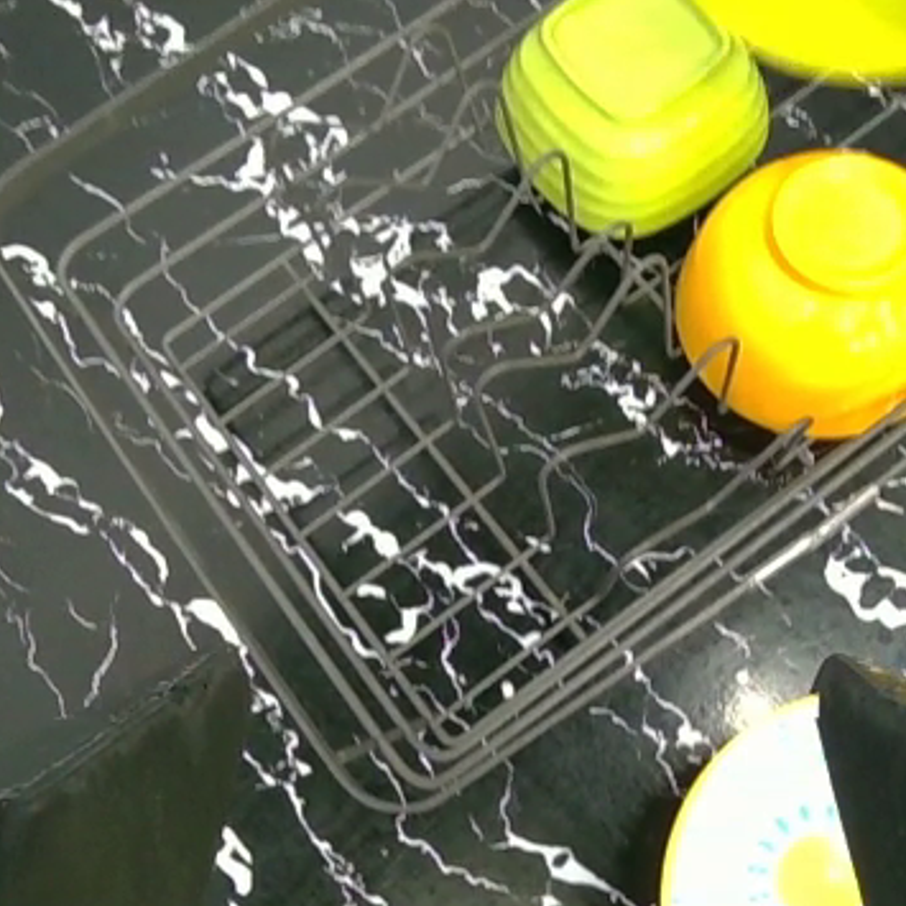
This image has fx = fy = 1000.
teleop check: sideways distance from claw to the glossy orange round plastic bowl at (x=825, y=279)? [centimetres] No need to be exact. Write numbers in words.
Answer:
Right: nine centimetres
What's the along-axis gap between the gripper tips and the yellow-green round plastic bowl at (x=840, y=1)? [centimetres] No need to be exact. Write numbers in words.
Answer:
Twenty-two centimetres
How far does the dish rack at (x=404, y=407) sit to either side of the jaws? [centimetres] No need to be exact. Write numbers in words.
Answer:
Left: six centimetres
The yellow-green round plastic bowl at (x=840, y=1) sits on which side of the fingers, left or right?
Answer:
Right
